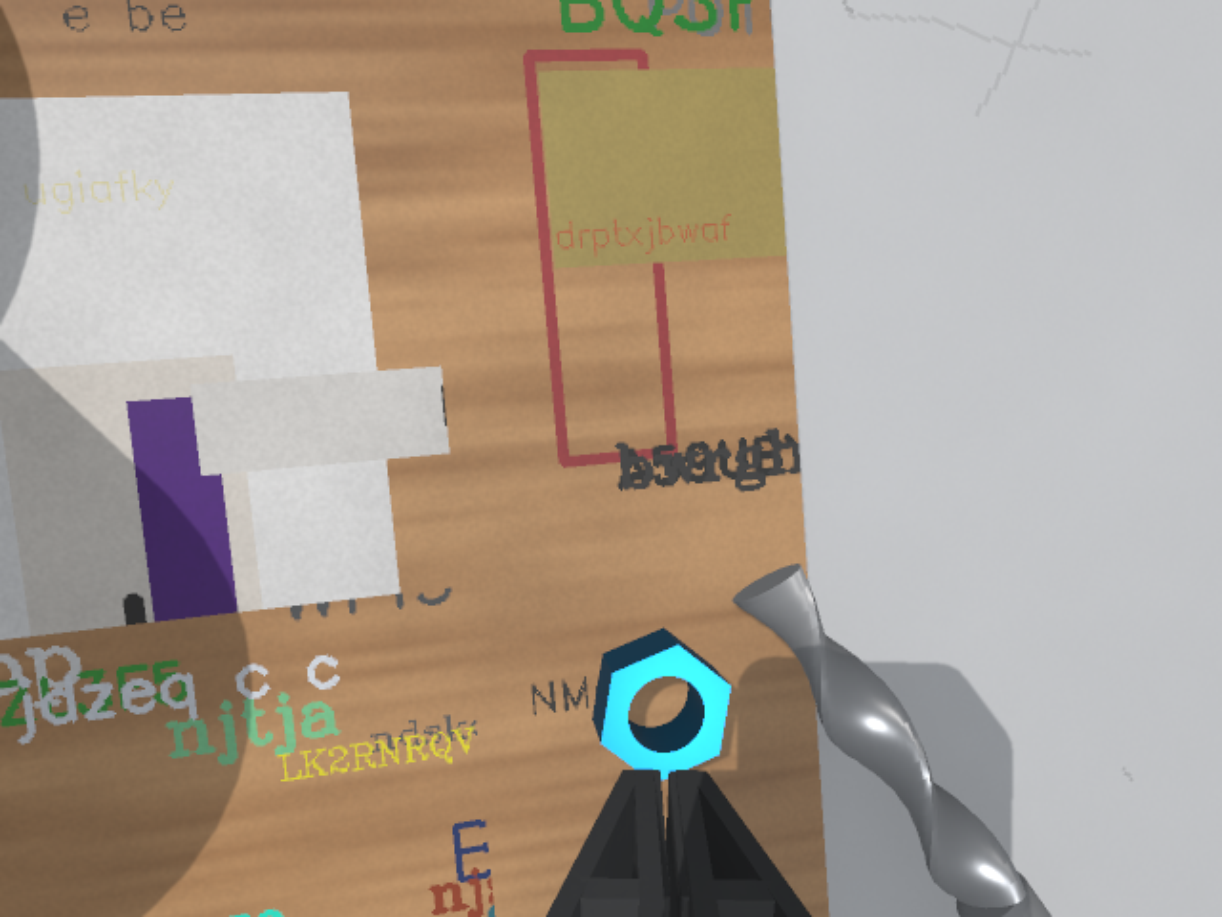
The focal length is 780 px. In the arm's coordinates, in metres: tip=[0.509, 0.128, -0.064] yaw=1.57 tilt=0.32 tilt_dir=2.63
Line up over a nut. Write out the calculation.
Nut: at (676, 734)
Going straight down, the gripper lands at: (638, 761)
Offset right in the image ≈ 0.006 m
Offset up in the image ≈ 0.001 m
Image right, in the arm's axes = (cos(yaw), sin(yaw)) = (cos(1.57), sin(1.57)) = (0.001, 1.000)
Image up, in the arm's axes = (-sin(yaw), cos(yaw)) = (-1.000, 0.001)
Move = offset right × image right + offset up × image up = 0.006 × (0.001, 1.000) + 0.001 × (-1.000, 0.001) = (-0.001, 0.006) m
Goal = tip + move = (0.509, 0.128) + (-0.001, 0.006) = (0.508, 0.134) m
Length of the move = √((-0.001)² + 0.006²) = 0.006 m
Lined up already (within 0.02 m)? 0.006 < 0.02, so yes
